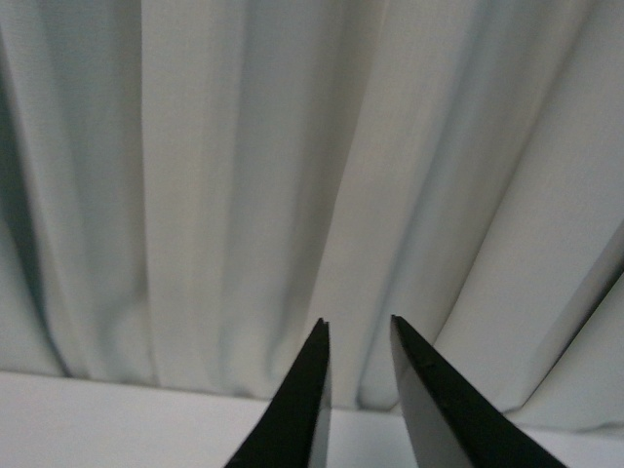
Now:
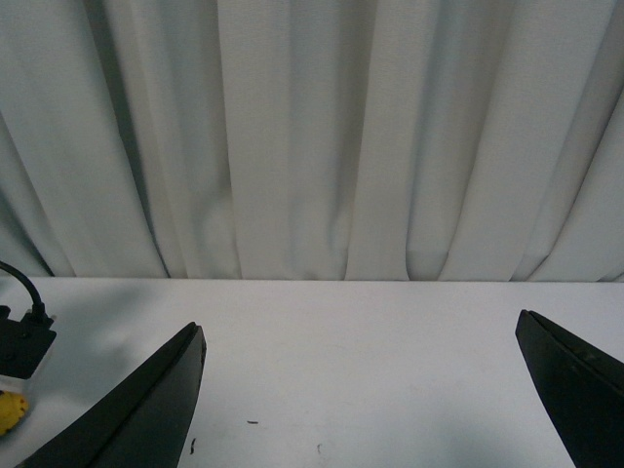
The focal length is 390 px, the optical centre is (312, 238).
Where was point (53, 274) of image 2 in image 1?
out of view
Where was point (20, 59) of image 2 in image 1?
out of view
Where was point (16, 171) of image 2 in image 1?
out of view
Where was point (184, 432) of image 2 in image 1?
on the gripper
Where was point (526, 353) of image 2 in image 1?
on the gripper
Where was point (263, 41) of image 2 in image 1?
[200, 118]
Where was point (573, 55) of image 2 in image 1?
[589, 259]
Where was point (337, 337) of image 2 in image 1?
out of view
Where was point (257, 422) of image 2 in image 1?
out of view
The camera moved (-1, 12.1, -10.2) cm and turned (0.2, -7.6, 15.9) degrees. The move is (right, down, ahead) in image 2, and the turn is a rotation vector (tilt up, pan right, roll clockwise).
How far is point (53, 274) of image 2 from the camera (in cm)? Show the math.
Match in image 1: out of view, so can't triangulate
Estimated depth ~ 56.1 cm
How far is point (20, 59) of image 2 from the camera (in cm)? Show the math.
Match in image 1: out of view, so can't triangulate
Estimated depth ~ 36.7 cm
